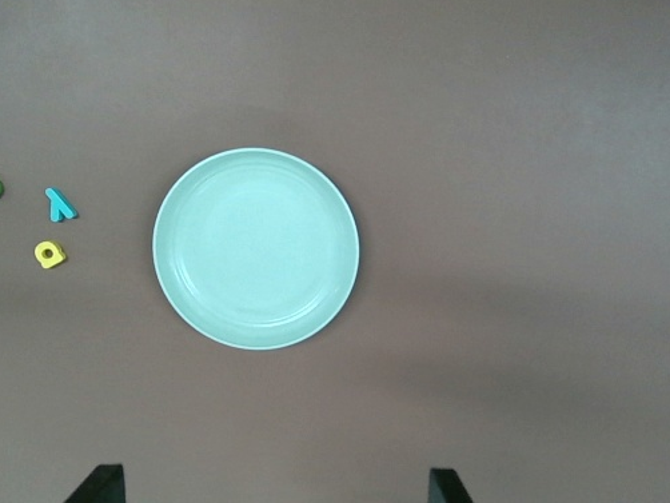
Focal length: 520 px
Q: the blue plate, width
Give it in meters.
A: 0.198 m
